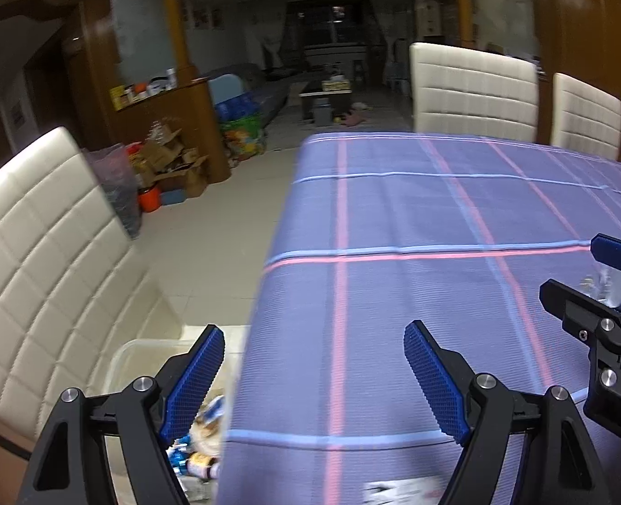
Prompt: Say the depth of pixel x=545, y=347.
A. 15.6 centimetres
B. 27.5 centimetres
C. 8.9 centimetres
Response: A. 15.6 centimetres

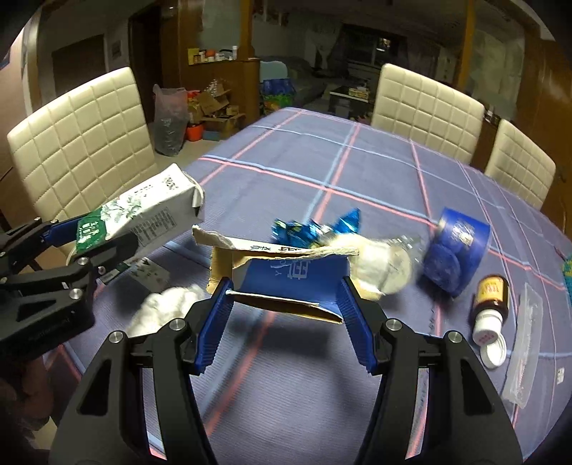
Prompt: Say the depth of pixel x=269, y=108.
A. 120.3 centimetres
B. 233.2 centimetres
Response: B. 233.2 centimetres

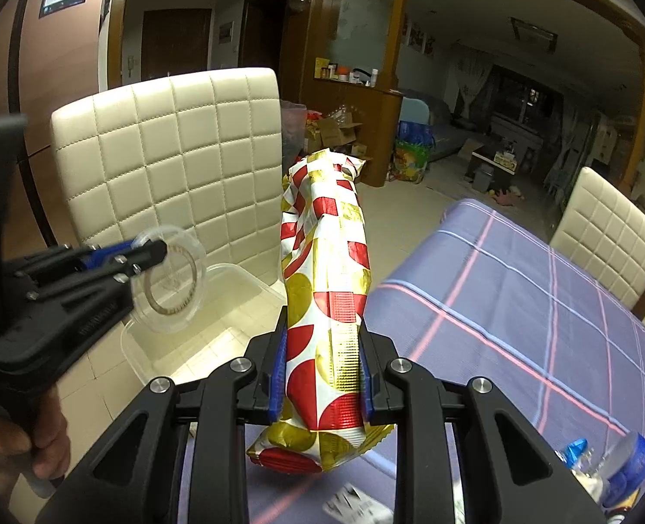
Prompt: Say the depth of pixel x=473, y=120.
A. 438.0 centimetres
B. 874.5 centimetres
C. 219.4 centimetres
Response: A. 438.0 centimetres

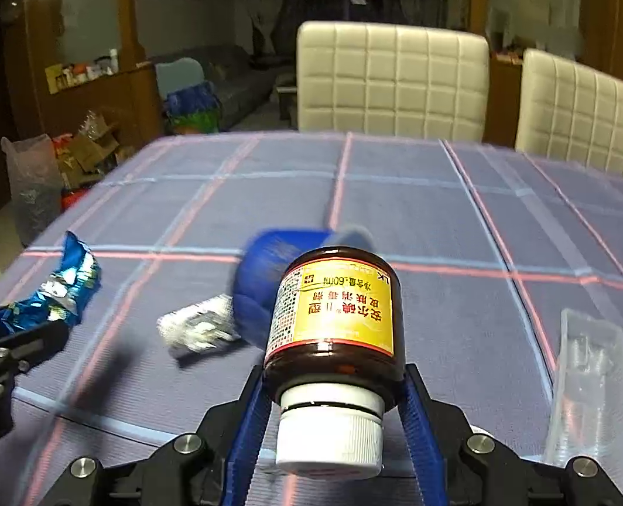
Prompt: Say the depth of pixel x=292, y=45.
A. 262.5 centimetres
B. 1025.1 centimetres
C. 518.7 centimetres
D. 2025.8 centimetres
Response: C. 518.7 centimetres

